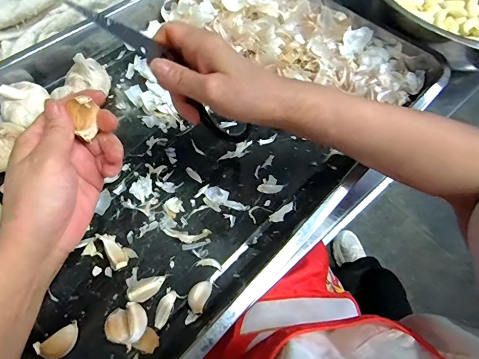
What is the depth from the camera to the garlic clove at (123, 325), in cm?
29.8
